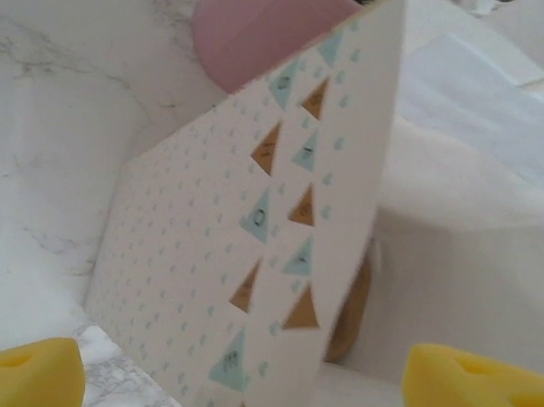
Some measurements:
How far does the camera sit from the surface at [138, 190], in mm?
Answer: 267 millimeters.
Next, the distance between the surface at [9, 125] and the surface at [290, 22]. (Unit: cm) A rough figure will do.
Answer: 20 centimeters.
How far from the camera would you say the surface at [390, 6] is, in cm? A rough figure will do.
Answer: 11 centimeters.
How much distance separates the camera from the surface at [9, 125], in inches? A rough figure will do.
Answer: 12 inches.
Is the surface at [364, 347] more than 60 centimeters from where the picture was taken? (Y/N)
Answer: N.
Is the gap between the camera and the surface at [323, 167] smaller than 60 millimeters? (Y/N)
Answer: N.
